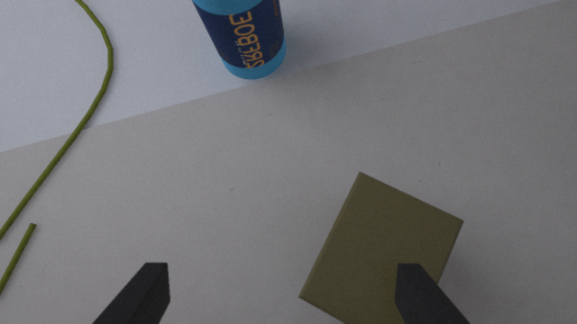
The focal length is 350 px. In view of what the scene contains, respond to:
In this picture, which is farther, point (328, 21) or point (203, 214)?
point (328, 21)

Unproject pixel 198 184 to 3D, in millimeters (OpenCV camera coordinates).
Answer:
(-56, 14, 220)

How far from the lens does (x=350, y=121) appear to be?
223mm

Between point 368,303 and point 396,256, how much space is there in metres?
0.021

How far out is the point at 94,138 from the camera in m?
0.235

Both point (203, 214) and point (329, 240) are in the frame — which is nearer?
point (329, 240)

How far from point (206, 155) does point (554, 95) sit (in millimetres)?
218

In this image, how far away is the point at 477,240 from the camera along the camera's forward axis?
198 mm

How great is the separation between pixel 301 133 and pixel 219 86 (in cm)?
6.5

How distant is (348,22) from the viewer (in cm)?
24.2

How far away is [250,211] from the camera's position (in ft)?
0.700

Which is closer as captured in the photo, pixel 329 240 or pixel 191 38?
pixel 329 240

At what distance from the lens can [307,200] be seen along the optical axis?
212 mm

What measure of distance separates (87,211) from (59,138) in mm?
56

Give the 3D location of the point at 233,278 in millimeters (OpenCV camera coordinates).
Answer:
(-31, 67, 204)

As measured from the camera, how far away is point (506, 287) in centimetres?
19.1

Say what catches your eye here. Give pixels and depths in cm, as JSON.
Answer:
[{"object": "block", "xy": [375, 251], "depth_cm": 13.9}]

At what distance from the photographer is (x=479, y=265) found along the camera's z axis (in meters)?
0.195
